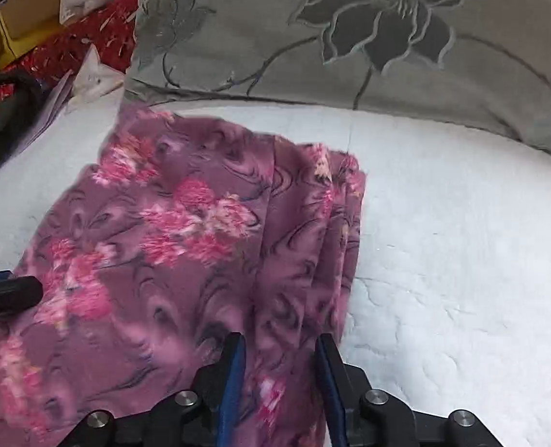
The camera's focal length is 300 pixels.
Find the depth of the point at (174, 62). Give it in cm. It's about 30.6 cm away.
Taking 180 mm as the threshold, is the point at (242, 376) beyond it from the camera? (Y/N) N
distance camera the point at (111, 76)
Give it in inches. About 18.9 in.
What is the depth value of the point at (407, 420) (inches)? Approximately 2.3 in.
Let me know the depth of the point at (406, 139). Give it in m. Somewhere near 0.241 m.
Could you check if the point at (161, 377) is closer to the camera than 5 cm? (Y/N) N
